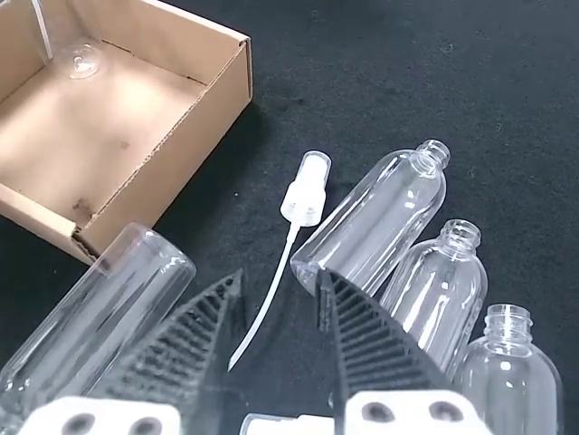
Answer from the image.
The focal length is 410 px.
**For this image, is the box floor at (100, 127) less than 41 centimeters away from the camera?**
yes

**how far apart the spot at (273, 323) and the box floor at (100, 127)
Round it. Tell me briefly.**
17 centimeters

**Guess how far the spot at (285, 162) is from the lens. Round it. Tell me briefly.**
Somewhere near 25 centimeters.

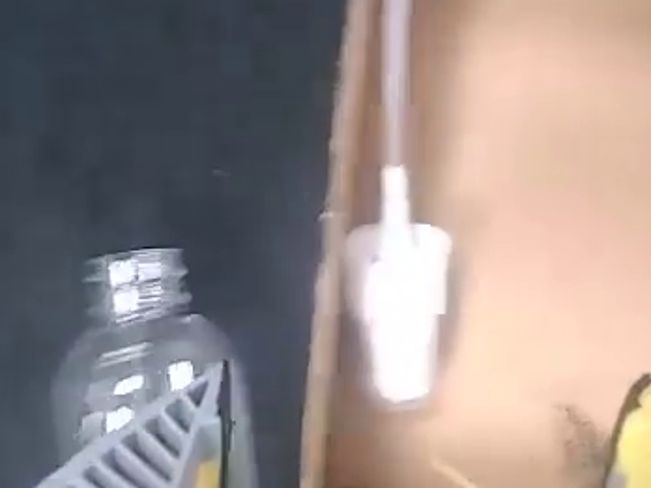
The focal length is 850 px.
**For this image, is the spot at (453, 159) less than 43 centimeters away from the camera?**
yes

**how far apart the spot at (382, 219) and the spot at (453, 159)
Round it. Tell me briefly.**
2 centimeters

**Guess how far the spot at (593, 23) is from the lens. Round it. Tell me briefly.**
Somewhere near 21 centimeters.

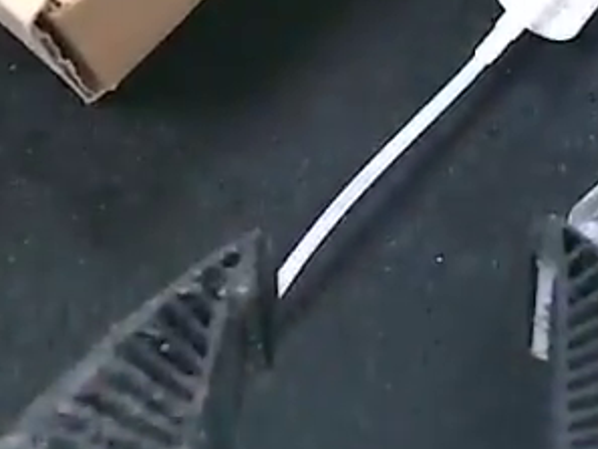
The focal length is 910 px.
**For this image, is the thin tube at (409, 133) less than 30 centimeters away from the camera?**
yes

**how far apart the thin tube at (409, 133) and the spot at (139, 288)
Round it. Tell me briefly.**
6 centimeters

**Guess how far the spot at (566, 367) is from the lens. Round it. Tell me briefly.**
Somewhere near 11 centimeters.

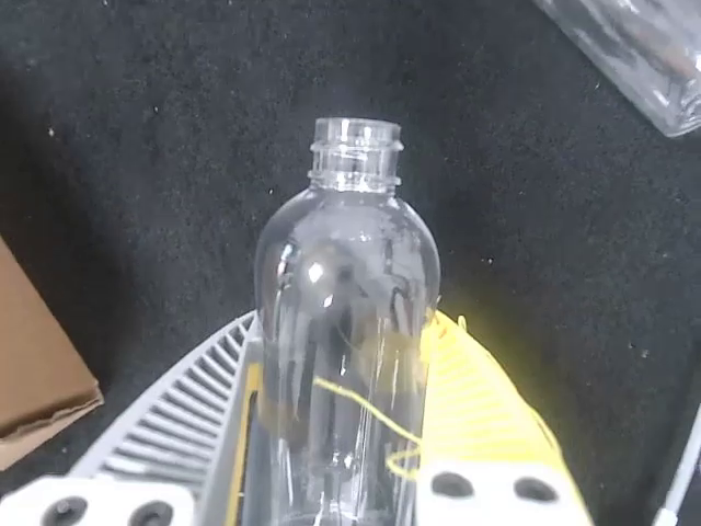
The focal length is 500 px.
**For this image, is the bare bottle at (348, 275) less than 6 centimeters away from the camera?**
no

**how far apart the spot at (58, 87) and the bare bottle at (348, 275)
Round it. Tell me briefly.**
14 centimeters

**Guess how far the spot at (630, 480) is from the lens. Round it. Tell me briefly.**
Somewhere near 15 centimeters.

